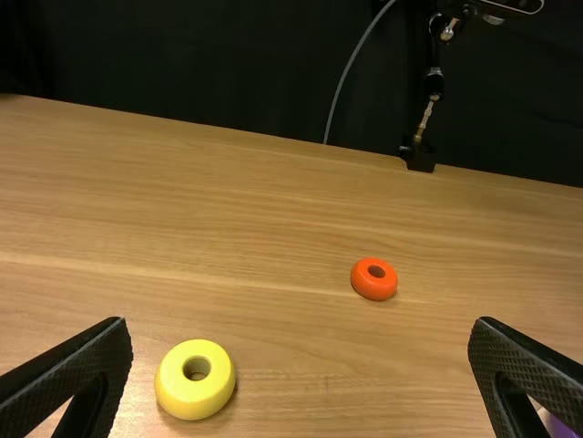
Query: Is it the surface at (201, 215) or the surface at (267, 174) that's farther from the camera?
Result: The surface at (267, 174)
Query: Is it the surface at (59, 91) or the surface at (190, 373) that's farther from the camera?
Result: The surface at (59, 91)
Query: Is it the surface at (536, 377) or the surface at (103, 318) that's farther from the camera?
Result: The surface at (103, 318)
